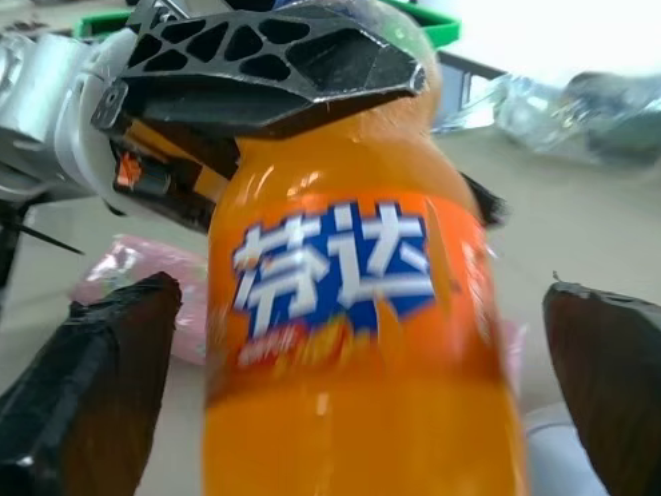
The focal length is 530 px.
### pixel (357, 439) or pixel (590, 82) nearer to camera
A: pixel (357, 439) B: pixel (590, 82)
A

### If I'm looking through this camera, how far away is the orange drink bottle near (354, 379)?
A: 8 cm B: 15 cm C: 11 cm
A

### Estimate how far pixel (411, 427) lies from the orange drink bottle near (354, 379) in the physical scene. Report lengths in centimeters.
1 cm

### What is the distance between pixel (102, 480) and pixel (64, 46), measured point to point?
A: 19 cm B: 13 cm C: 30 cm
A

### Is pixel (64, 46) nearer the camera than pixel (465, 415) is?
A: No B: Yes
A

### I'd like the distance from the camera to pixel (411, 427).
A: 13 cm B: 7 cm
B

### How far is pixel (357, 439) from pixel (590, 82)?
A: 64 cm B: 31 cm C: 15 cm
A

